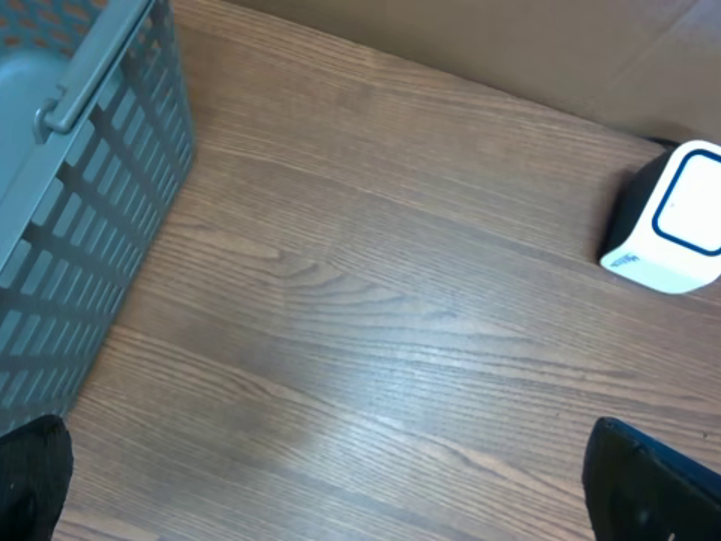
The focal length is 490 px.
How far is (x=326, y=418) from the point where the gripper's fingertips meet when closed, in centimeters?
37.9

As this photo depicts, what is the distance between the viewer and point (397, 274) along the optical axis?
49.5cm

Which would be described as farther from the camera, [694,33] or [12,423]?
[694,33]

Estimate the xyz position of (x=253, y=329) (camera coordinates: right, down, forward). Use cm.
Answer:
(-10.5, 5.7, 46.6)

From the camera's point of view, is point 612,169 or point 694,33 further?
point 612,169

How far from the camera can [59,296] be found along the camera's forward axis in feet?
0.949

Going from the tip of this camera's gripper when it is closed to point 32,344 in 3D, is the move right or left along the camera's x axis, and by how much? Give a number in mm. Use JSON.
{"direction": "left", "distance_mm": 191}

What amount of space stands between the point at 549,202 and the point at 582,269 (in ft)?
0.256

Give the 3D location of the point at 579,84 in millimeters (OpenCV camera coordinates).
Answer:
(222, -190, 517)

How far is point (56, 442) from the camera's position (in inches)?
3.37

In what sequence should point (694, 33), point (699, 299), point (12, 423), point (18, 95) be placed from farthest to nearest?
1. point (699, 299)
2. point (18, 95)
3. point (694, 33)
4. point (12, 423)

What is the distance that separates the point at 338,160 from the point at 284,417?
0.868 ft

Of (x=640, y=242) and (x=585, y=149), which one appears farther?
(x=585, y=149)

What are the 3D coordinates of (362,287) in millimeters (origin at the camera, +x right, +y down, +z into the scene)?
(1, 17, 488)

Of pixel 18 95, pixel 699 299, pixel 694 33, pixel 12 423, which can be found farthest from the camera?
pixel 699 299

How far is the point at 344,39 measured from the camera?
21.38 inches

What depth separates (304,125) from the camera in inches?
20.32

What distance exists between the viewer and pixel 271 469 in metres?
0.442

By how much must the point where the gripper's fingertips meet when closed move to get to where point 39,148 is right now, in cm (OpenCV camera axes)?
(-13.6, -8.9, 11.3)

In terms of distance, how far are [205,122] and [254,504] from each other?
1.252 ft

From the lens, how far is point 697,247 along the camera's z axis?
46.5cm

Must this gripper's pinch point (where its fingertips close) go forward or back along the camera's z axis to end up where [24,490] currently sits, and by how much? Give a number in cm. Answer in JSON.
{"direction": "back", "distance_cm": 1.9}

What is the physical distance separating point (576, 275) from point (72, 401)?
50.4 cm

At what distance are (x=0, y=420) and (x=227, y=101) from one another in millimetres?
366

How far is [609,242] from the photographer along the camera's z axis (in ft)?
1.674

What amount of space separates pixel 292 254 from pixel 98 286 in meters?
0.189

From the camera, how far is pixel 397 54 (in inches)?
21.51
